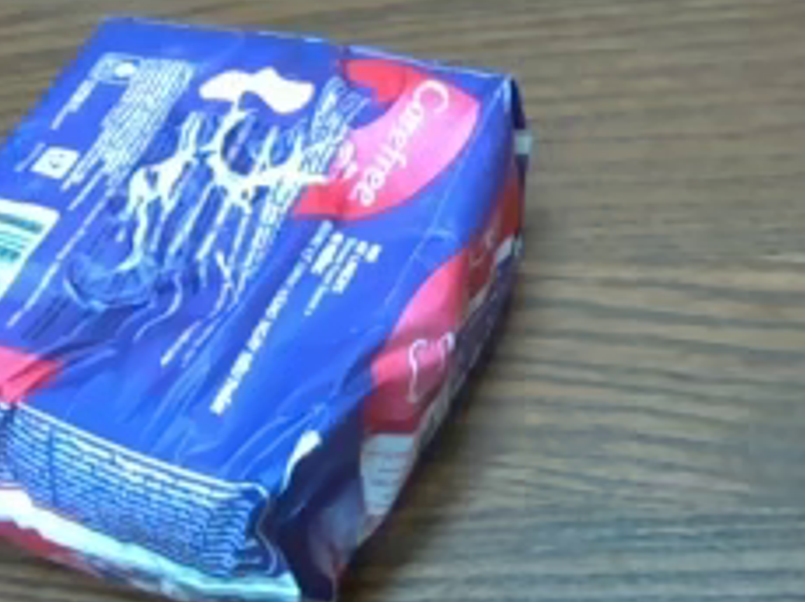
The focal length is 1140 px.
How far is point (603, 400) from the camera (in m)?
0.27
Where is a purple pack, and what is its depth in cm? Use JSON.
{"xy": [145, 376], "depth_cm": 21.6}
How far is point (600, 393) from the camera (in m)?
0.27
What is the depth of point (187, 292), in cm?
22.8
